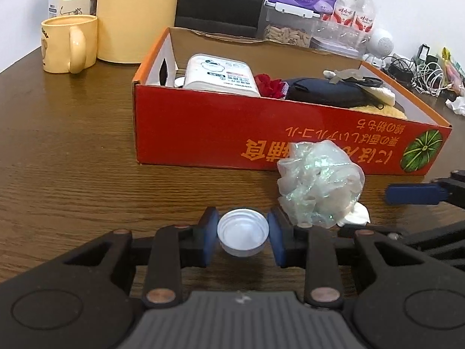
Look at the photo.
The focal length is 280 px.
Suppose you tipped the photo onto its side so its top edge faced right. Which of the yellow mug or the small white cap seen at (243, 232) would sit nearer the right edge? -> the yellow mug
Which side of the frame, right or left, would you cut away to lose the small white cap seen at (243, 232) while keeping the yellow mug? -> right
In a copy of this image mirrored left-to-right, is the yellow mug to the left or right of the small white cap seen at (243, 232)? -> right
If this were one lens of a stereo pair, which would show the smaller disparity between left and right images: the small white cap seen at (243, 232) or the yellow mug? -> the yellow mug
